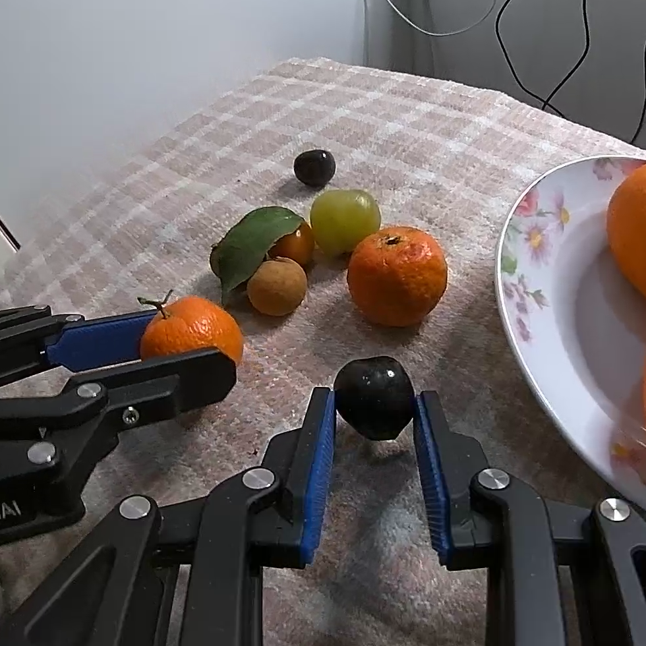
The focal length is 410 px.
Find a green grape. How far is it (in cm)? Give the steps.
Position in the image: (345, 221)
Edges: (310, 227), (381, 217)
Size in pixels = √((381 - 310)² + (227 - 217)²) = 72 px
Physical size ≈ 3.3 cm
Depth = focal length · physical size / size in pixels = 410 · 3.3 / 72 = 18.8 cm
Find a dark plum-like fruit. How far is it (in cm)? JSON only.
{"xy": [374, 399], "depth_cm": 11.7}
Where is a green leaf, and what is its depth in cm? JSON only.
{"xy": [252, 242], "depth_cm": 16.8}
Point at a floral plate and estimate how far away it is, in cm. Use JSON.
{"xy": [539, 305], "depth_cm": 13.6}
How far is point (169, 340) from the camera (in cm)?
12.1
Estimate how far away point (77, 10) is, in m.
0.205
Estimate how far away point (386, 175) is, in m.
0.229
